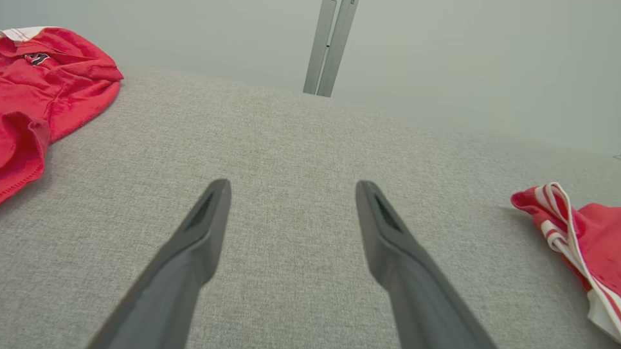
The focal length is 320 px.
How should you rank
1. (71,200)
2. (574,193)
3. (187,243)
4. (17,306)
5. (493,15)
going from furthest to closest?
(493,15), (574,193), (71,200), (17,306), (187,243)

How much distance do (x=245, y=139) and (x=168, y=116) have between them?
8.9 centimetres

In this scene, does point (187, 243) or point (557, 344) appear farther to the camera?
point (557, 344)

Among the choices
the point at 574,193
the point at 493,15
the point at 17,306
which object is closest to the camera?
the point at 17,306

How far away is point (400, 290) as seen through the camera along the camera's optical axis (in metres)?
0.07

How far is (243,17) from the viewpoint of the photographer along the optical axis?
27.11 inches

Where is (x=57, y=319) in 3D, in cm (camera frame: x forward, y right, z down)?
(15.3, -13.6, 7.8)

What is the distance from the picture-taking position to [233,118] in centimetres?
34.1

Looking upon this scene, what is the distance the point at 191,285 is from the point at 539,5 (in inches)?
37.26

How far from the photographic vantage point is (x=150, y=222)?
0.21 m

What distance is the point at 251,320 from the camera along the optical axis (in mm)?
179

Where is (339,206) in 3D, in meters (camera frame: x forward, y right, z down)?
(0.264, 0.024, 0.027)

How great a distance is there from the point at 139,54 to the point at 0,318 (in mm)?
722

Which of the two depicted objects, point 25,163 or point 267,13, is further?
point 267,13

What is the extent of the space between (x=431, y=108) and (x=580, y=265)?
0.68m

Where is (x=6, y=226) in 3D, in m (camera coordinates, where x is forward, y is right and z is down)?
(0.180, -0.197, 0.034)

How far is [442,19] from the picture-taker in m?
0.73

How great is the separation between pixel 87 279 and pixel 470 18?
860mm

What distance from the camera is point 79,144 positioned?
254 mm

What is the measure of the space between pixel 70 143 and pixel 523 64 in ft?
3.14

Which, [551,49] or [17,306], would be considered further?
[551,49]

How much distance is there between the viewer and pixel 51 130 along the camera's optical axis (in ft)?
0.83

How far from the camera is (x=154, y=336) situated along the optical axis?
5.8 cm
